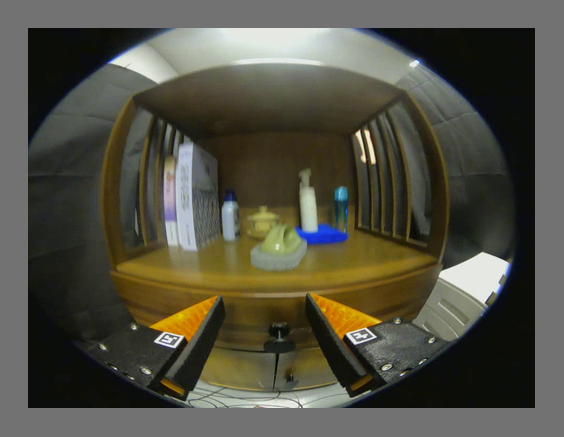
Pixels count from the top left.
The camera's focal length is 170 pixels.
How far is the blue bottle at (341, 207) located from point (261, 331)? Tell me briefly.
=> Roughly 14.8 inches.
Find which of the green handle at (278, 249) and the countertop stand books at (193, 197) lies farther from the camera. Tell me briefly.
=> I'd go with the countertop stand books.
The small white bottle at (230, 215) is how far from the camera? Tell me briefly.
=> Maybe 15.0 inches.
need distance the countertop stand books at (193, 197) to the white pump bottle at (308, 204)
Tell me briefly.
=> It comes to 10.9 inches.
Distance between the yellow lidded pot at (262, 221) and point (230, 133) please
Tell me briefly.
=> Straight line: 13.7 inches.
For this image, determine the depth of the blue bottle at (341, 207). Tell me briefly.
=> About 17.2 inches from the camera.
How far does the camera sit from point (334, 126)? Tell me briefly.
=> It's roughly 17.3 inches from the lens.
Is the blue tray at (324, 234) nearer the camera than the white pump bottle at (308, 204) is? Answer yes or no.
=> yes
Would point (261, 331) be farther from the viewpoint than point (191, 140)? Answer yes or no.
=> no
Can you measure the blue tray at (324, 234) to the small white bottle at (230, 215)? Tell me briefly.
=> It's about 8.5 inches.
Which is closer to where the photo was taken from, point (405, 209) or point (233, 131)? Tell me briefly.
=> Point (405, 209) is nearer the lens.
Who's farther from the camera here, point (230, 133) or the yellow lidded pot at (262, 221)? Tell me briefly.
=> Point (230, 133), it's more distant.
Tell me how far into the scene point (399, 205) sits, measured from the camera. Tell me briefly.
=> Point (399, 205) sits about 12.6 inches away.
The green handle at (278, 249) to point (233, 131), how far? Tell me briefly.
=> I get 17.6 inches.
